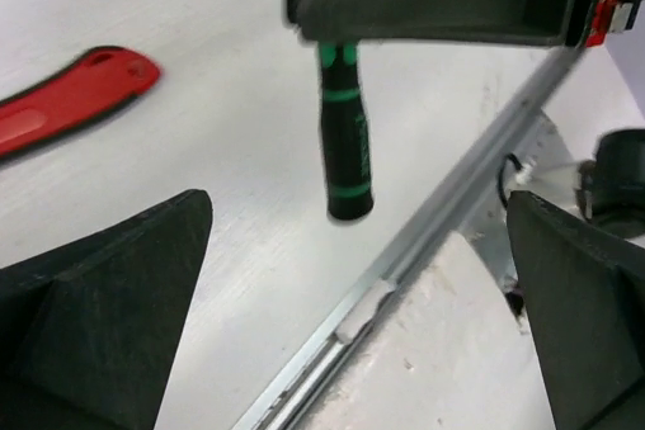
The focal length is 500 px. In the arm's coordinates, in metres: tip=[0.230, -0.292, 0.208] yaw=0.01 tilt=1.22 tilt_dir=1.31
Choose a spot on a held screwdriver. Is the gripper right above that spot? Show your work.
Held screwdriver: pixel (344, 133)
Where the gripper would land: (335, 205)
Gap right in the picture ~ -0.003 m
Gap up in the picture ~ 0.021 m
Picture right, in the arm's axes = (cos(yaw), sin(yaw)) = (cos(0.01), sin(0.01)) = (1.000, 0.010)
Picture up, in the arm's axes = (-sin(yaw), cos(yaw)) = (-0.010, 1.000)
Move = gap right * picture right + gap up * picture up = -0.003 * (1.000, 0.010) + 0.021 * (-0.010, 1.000) = (-0.003, 0.021) m
Target = tip + move = (0.230, -0.292) + (-0.003, 0.021) = (0.227, -0.271) m
Length of the move = sqrt((-0.003)**2 + 0.021**2) = 0.021 m
Lined up (within 0.02 m)? 0.021 >= 0.02, so no
